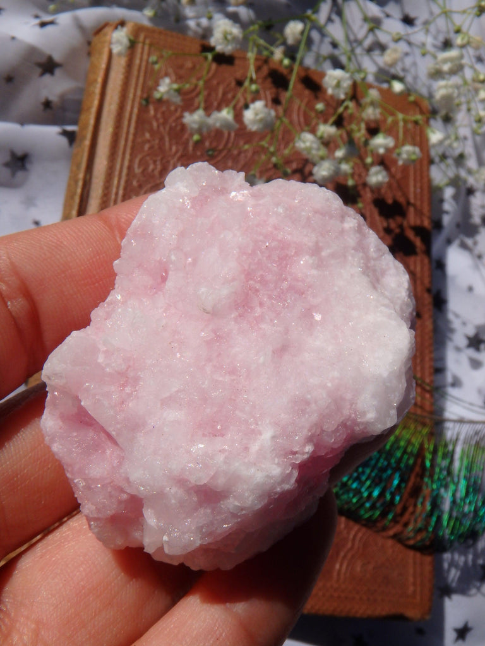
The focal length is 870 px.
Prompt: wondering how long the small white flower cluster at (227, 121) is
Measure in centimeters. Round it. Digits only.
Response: 2

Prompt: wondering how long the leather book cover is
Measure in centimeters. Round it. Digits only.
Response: 14

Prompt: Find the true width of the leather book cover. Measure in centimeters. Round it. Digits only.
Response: 8

